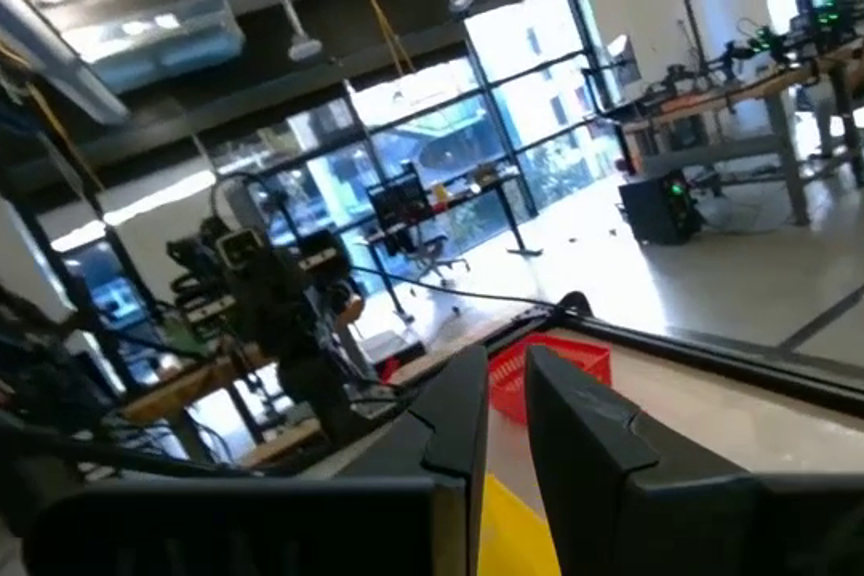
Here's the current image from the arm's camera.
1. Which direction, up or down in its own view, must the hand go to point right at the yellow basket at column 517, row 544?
down
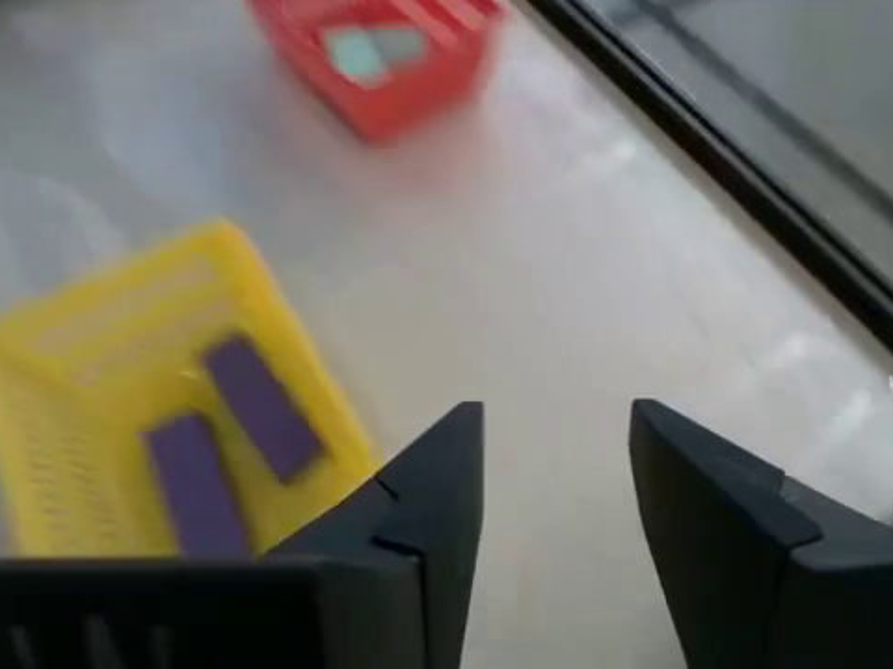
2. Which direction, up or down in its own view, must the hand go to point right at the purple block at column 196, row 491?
down
